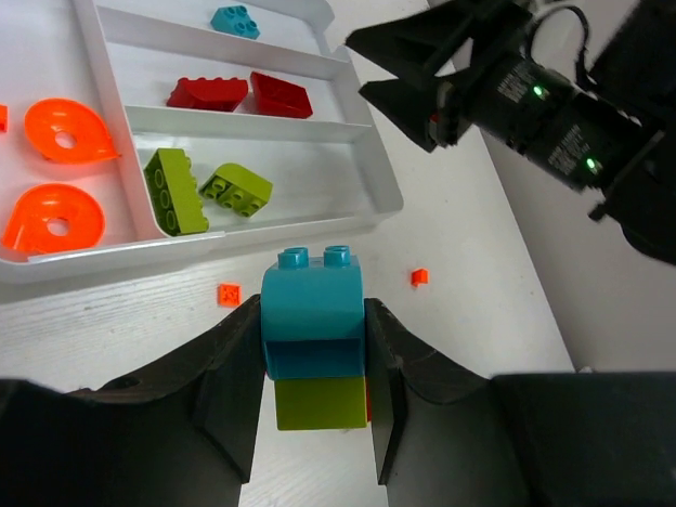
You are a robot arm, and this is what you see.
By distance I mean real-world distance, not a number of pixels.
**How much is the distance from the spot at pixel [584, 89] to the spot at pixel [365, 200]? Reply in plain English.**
About 23.5 cm, straight-line.

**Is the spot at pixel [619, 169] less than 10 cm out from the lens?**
no

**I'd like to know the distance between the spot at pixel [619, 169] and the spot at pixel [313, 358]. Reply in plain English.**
Roughly 24.7 cm in a straight line.

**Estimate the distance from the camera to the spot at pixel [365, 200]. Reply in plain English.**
Around 46.3 cm.

